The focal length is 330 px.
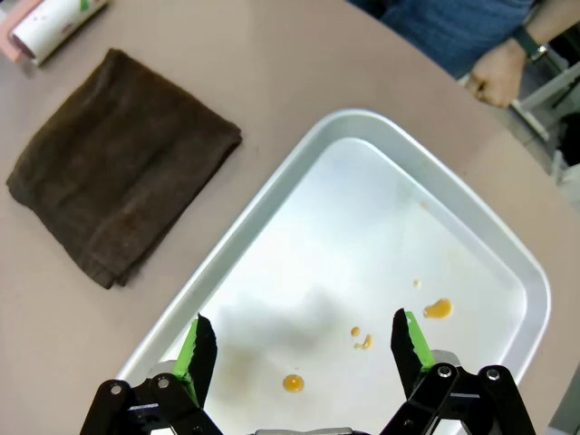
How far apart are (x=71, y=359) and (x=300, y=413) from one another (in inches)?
7.60

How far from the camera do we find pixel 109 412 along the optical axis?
0.07 m

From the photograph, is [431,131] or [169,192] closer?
[169,192]

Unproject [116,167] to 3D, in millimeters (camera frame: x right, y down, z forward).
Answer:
(-138, -45, 235)

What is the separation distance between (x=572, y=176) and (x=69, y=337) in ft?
3.76

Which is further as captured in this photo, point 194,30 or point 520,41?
point 520,41

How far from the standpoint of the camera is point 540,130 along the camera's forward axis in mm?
1100

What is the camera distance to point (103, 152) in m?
0.23

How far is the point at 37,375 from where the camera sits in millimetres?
205

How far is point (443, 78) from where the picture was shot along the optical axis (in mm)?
305

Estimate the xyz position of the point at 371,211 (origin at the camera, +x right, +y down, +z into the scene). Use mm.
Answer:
(66, -10, 266)

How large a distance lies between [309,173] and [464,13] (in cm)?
34.7

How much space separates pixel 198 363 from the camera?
112mm

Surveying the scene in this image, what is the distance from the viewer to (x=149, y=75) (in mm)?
254

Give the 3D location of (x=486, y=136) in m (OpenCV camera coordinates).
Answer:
(0.208, -0.093, 0.300)

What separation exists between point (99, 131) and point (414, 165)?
270 millimetres

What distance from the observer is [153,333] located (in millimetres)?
202

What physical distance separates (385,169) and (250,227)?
0.13 metres

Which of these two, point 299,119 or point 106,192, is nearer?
point 106,192

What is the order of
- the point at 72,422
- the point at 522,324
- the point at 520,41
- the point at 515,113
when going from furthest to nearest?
the point at 515,113 → the point at 520,41 → the point at 522,324 → the point at 72,422

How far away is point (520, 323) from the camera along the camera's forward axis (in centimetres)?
26.8

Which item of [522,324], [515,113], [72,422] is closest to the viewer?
[72,422]

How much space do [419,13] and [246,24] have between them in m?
0.27
